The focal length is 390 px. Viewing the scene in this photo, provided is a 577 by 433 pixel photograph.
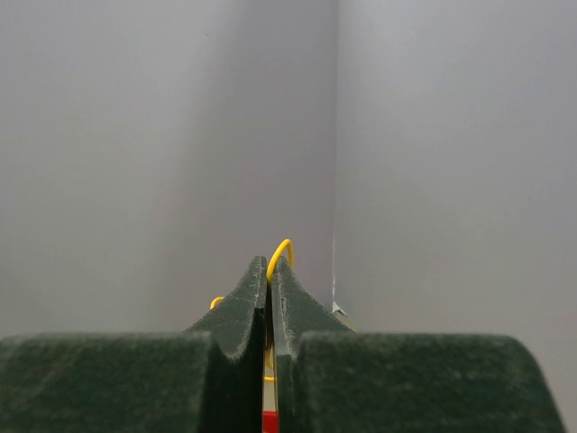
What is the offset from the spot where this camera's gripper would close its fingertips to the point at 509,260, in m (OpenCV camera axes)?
(0.347, 0.050, 0.461)

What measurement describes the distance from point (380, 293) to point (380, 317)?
0.07m

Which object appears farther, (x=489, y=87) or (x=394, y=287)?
(x=394, y=287)

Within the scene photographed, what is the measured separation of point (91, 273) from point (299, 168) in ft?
1.61

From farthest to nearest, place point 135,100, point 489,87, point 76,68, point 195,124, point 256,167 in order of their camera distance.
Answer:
point 256,167
point 195,124
point 135,100
point 76,68
point 489,87

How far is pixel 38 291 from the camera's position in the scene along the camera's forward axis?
27.26 inches

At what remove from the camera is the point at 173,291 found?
2.745 ft

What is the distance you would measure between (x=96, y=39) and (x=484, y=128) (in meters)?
0.63

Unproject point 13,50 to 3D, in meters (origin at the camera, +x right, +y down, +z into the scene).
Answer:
(-0.419, -0.251, 0.576)

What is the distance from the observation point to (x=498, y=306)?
64.5 centimetres

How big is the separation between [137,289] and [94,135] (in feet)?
1.04

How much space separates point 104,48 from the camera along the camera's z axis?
0.64 meters

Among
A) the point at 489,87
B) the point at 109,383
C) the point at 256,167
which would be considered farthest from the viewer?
the point at 256,167

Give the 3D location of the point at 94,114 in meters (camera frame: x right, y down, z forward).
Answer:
(-0.331, -0.174, 0.654)

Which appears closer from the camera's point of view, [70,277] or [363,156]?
[70,277]

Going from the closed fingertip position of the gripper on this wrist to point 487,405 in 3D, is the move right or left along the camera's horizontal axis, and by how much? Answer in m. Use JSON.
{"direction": "right", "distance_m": 0.023}

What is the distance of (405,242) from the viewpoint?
2.632ft

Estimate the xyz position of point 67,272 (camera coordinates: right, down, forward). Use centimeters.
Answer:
(-41.3, 10.5, 70.9)

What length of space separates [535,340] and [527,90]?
36.8cm

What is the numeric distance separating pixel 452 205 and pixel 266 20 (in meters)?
0.49

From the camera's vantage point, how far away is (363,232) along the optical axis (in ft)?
2.99

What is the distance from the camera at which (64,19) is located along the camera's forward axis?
59.8cm

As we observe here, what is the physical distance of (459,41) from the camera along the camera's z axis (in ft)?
1.97

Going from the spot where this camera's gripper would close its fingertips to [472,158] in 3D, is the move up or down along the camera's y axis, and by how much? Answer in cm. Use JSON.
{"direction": "up", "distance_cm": 10.9}

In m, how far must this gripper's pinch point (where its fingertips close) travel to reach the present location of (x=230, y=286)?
0.79

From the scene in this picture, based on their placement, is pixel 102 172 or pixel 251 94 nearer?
pixel 102 172

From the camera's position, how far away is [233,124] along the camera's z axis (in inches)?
31.03
